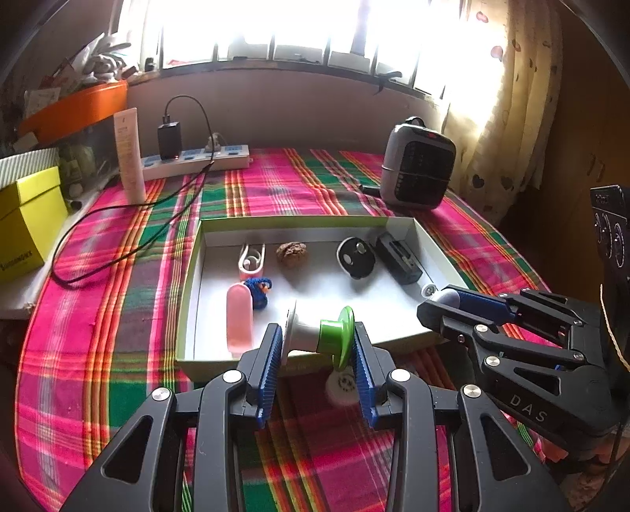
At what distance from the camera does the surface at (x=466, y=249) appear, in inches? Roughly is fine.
12 in
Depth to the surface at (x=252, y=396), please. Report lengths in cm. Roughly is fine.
7 cm
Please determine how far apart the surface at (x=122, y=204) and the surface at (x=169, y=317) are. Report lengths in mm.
252 mm
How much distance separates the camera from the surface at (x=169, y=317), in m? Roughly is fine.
0.17 m
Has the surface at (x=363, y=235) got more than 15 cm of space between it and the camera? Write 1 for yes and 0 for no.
1
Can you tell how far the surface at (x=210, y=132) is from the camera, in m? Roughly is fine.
0.47 m
